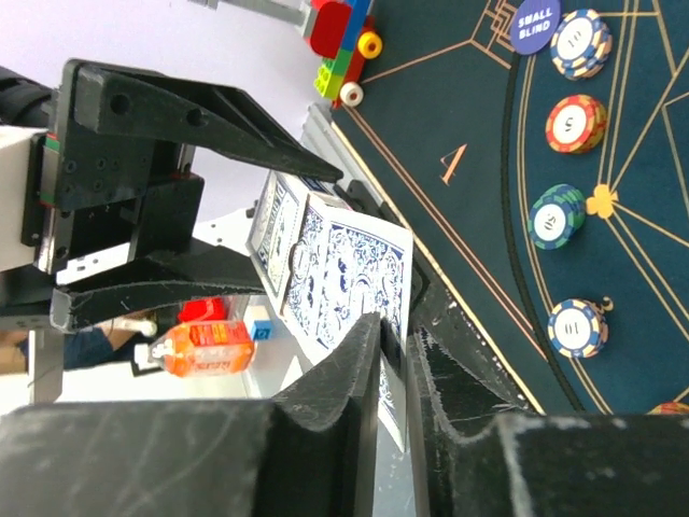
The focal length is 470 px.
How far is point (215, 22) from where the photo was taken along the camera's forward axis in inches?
24.46

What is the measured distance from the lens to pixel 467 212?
433 mm

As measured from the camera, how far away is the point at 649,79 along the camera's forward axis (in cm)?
28.1

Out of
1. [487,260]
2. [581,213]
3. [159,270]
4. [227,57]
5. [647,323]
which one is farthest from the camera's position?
[227,57]

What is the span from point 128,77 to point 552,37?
0.991 ft

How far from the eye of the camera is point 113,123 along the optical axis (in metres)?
0.19

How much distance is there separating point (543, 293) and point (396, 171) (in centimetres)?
24.4

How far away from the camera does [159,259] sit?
255mm

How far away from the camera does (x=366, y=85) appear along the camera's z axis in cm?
60.0

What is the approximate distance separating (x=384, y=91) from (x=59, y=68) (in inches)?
15.51

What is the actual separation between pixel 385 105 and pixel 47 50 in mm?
401

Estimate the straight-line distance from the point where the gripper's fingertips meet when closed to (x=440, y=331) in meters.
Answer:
0.33

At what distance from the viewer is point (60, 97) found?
188mm

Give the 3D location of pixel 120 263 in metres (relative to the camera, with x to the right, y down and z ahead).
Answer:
(-0.110, 0.003, 0.244)

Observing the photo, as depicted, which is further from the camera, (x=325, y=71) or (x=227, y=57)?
(x=227, y=57)

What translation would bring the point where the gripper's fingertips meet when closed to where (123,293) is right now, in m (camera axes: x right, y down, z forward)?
(-0.118, -0.012, 0.086)

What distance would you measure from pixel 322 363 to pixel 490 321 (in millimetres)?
332

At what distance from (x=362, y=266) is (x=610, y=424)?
141 mm

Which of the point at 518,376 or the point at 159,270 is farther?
the point at 518,376

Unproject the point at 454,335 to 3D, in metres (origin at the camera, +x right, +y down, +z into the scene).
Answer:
(0.108, 0.075, 0.445)

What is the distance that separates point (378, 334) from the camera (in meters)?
0.13

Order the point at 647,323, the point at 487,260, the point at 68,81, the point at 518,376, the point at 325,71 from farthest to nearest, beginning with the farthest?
the point at 325,71
the point at 487,260
the point at 518,376
the point at 647,323
the point at 68,81

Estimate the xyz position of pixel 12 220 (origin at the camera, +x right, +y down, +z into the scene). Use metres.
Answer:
(-0.132, -0.015, 0.201)

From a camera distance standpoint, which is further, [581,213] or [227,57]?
[227,57]

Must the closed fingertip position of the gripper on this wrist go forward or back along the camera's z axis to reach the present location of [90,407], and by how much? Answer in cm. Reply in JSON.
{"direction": "back", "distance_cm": 11.1}

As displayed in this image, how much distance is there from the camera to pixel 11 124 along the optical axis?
0.754 feet

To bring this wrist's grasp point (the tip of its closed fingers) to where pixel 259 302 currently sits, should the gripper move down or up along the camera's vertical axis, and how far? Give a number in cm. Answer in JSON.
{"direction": "down", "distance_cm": 5.3}
